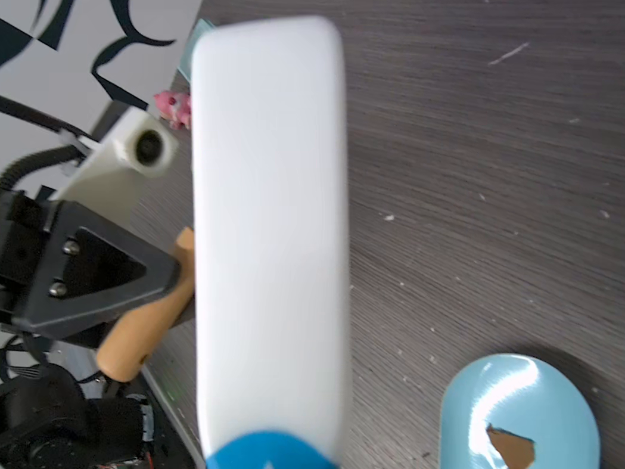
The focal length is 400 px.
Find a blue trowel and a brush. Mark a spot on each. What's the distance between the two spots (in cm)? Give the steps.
Blue trowel: at (548, 403), depth: about 19.8 cm
Brush: at (269, 230), depth: about 7.8 cm
Offset in the image plane: about 15.1 cm
Depth offset = 19.8 - 7.8 = 12.0 cm
Total distance = sqrt(offset in the image plane^2 + depth offset^2) = sqrt(15.1^2 + 12.0^2) = 19.3 cm
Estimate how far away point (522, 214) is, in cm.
22.8
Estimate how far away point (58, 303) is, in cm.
19.2
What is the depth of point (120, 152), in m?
0.238
